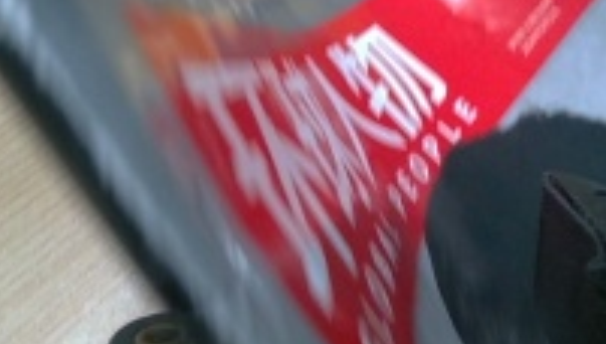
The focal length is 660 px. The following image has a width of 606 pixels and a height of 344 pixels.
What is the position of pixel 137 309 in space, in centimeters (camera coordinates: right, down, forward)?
(-3.5, 2.9, 14.1)

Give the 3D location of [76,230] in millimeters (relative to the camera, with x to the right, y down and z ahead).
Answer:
(-49, 13, 148)

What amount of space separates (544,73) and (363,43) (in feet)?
0.170

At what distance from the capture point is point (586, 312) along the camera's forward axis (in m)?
0.082

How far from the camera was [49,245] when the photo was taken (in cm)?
14.6

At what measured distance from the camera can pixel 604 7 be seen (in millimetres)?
180

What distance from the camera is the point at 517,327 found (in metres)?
0.142

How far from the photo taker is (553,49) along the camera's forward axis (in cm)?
17.9

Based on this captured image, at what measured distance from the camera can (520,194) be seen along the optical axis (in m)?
0.163

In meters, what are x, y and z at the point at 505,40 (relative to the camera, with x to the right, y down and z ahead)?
(0.057, -0.037, 0.179)

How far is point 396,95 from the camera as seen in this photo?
6.49 inches

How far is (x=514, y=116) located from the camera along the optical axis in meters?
0.172

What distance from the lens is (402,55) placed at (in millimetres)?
171
